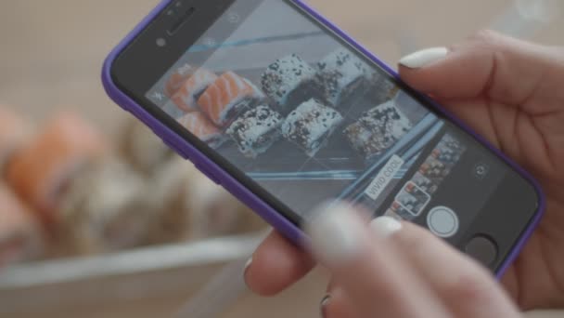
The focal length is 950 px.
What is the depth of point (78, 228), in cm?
37.9
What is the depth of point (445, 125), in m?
0.290
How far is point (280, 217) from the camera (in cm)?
26.8
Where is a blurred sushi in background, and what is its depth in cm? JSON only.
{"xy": [53, 162], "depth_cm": 38.2}
